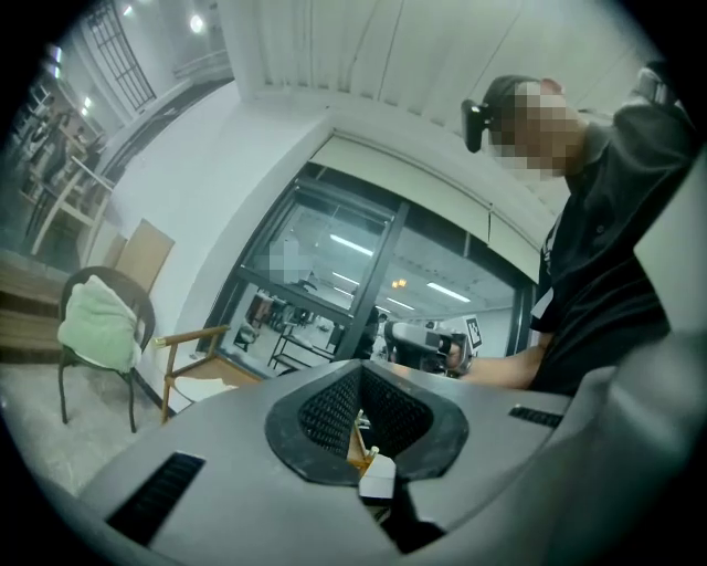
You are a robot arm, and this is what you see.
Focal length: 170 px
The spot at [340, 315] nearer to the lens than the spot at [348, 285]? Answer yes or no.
yes

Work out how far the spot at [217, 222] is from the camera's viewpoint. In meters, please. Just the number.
0.75

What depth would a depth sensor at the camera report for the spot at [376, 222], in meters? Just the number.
1.21

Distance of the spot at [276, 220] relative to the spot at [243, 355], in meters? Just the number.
1.17

